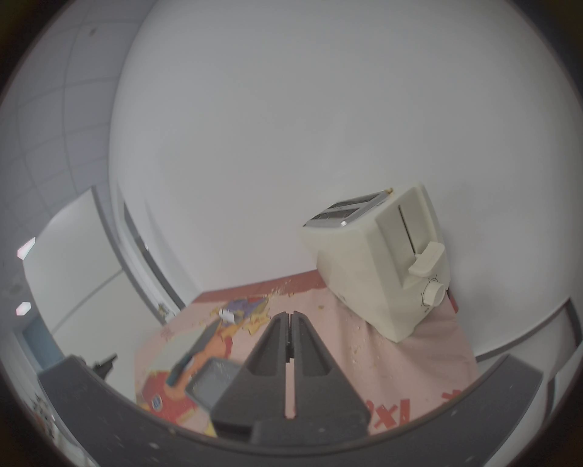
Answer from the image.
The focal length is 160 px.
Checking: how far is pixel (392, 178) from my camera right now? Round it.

11 inches

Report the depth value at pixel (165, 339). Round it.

19 inches

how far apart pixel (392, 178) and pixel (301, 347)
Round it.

13 inches

